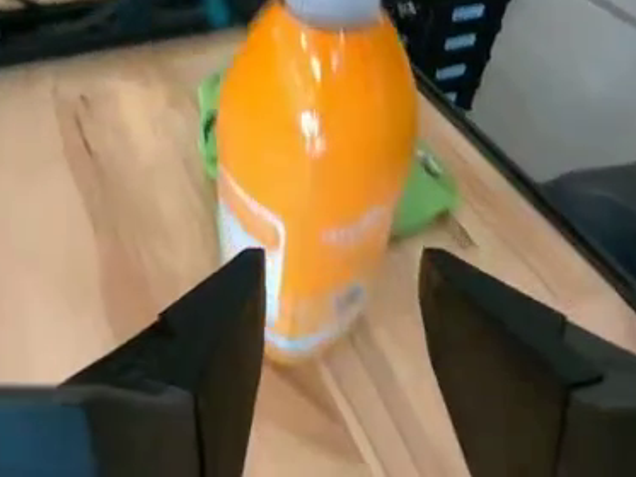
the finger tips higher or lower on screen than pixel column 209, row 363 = higher
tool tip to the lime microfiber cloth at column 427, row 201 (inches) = 11.3
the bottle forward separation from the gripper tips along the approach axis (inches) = 3.7
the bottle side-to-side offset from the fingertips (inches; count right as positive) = -0.1
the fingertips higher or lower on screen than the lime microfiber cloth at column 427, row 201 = lower
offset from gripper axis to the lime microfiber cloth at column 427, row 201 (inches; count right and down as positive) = (3.2, 3.6)
